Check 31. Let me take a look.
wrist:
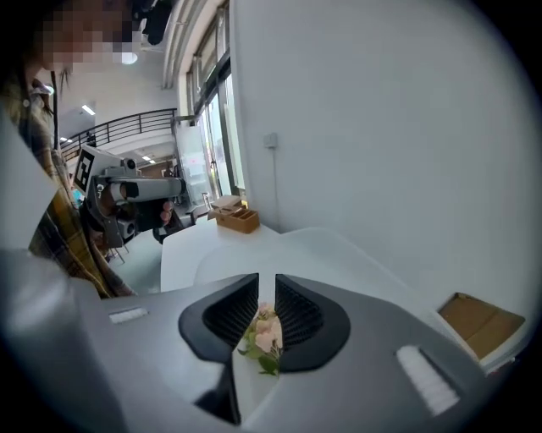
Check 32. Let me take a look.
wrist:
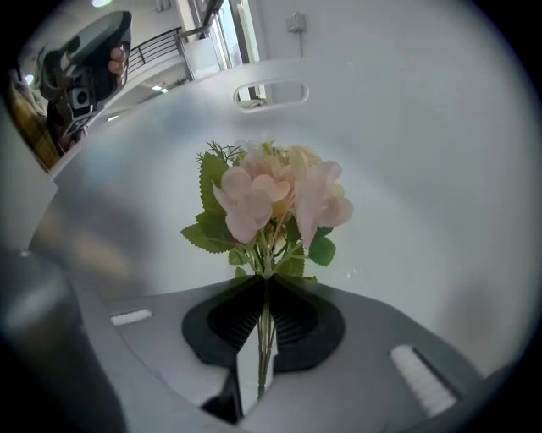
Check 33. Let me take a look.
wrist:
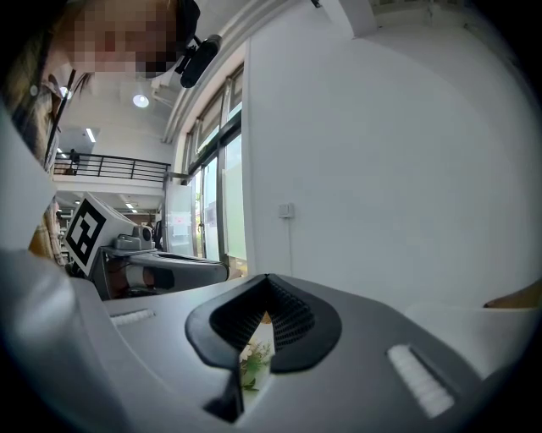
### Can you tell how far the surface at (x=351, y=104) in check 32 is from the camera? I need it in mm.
367 millimetres

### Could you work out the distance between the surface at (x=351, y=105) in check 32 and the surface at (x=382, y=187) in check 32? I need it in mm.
347 millimetres

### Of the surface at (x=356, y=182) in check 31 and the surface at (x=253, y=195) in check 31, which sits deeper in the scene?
the surface at (x=253, y=195) in check 31

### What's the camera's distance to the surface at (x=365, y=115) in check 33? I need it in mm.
456 millimetres

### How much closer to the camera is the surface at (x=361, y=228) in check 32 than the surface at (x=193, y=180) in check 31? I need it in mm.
2884 millimetres

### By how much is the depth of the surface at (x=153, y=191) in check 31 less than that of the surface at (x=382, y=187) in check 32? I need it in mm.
251 millimetres

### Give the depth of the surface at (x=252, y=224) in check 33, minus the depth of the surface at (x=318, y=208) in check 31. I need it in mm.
307 millimetres

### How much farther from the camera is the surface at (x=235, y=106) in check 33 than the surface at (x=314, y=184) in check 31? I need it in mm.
1289 millimetres

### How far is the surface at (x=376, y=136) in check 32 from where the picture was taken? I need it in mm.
360 millimetres

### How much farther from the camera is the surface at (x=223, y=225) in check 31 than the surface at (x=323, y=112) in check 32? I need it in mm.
347 millimetres

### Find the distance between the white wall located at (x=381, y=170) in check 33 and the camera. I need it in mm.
445 millimetres

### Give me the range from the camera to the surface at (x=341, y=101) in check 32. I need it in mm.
396 millimetres

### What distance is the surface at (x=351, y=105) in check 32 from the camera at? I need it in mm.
369 millimetres

